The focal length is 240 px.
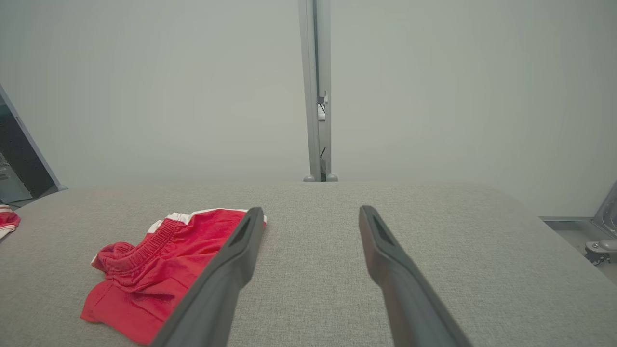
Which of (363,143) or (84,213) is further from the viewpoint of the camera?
(363,143)

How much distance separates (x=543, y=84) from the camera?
1.991 feet

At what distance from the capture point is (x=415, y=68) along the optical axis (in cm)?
63.1

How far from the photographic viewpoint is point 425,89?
0.650 metres

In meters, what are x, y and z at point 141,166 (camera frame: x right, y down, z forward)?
(-0.564, -0.021, 0.820)

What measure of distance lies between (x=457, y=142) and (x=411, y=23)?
0.362 meters

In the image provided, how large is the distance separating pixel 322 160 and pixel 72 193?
657 mm

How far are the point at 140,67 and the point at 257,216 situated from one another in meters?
0.796

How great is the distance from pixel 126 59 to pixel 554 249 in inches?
39.20

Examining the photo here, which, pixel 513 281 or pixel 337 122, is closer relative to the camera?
pixel 513 281

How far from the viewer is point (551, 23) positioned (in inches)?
21.38

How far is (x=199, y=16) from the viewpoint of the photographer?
60.9 centimetres

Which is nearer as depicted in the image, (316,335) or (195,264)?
(316,335)

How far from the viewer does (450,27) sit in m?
0.577

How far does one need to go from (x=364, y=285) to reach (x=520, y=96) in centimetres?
72.5

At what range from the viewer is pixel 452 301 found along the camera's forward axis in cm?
23.3

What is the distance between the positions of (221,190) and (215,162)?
1.147 feet

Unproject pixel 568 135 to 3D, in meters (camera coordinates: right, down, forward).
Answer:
(0.768, -0.108, 0.658)

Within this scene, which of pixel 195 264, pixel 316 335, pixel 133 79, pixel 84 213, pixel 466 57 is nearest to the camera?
pixel 316 335

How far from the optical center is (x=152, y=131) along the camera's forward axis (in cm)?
76.0

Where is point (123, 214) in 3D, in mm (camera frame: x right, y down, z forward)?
(-319, 75, 414)

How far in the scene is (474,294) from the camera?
23.8cm

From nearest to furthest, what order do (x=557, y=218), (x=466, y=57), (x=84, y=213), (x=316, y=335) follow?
(x=316, y=335) < (x=84, y=213) < (x=466, y=57) < (x=557, y=218)
